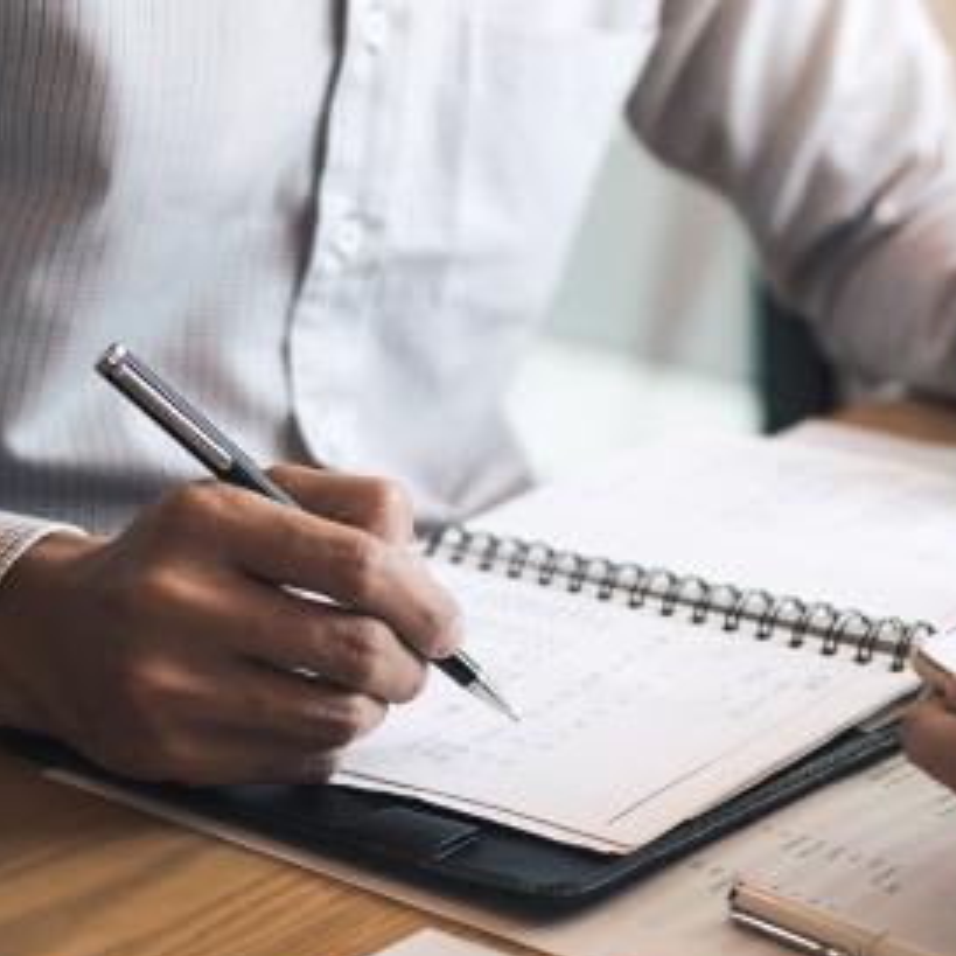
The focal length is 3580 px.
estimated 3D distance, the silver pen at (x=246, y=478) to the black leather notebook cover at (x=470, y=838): 10.9 centimetres.
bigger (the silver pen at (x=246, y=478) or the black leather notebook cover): The black leather notebook cover.
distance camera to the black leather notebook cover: 84.6 centimetres.
